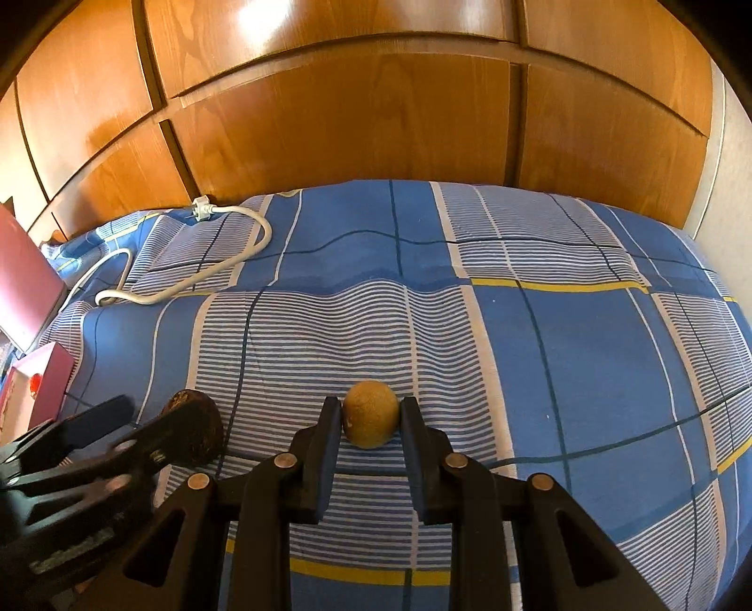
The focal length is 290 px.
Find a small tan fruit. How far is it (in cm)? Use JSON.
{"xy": [369, 419], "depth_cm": 10.9}
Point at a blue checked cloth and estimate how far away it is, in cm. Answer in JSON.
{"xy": [587, 352], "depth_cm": 12.9}
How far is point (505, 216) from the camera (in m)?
0.212
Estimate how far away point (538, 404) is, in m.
0.117
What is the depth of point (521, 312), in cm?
15.1
